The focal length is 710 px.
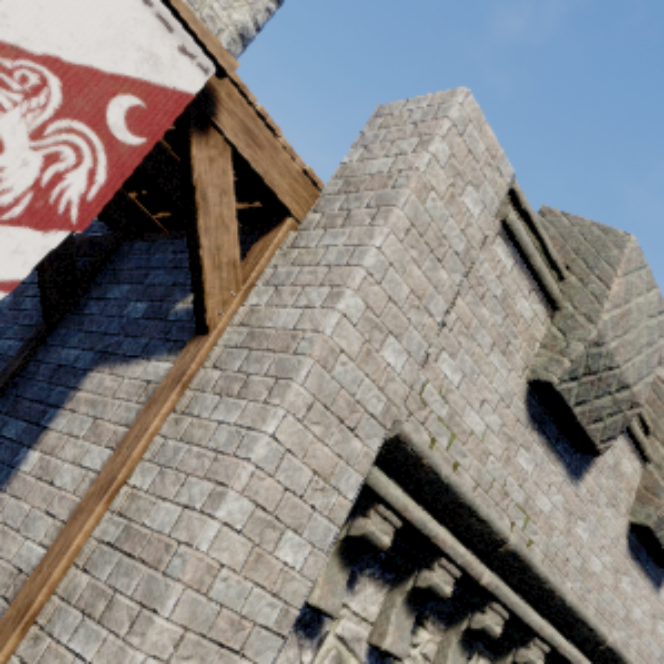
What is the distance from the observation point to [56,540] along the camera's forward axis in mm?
4789

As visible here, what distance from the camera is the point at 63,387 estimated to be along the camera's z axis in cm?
630

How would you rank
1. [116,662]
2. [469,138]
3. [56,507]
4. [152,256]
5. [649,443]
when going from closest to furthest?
[116,662]
[56,507]
[469,138]
[152,256]
[649,443]

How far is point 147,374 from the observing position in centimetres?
560

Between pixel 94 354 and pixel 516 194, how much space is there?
3.94m

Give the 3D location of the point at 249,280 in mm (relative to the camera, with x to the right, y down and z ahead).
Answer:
(-592, -392, 5474)

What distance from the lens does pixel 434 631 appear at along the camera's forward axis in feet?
21.0

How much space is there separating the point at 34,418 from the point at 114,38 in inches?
130

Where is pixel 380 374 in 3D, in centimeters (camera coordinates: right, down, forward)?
(37, 29, 499)

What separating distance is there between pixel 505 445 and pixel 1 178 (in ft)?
14.3

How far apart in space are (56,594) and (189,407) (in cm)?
137

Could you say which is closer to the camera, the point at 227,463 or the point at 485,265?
the point at 227,463

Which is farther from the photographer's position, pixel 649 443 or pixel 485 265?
pixel 649 443

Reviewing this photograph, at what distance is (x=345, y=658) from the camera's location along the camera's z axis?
5.62 m

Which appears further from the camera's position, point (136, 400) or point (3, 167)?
point (136, 400)

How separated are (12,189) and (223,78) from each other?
5.45ft

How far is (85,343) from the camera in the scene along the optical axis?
661 cm

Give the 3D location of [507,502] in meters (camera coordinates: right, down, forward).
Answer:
(1.59, 1.52, 6.23)

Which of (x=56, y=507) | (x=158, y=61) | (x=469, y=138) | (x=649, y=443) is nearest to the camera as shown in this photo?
(x=158, y=61)

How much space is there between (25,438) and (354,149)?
3.61m

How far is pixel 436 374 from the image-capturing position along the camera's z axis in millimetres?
5429

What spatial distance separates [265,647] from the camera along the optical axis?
4397 millimetres

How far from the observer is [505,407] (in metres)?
6.13
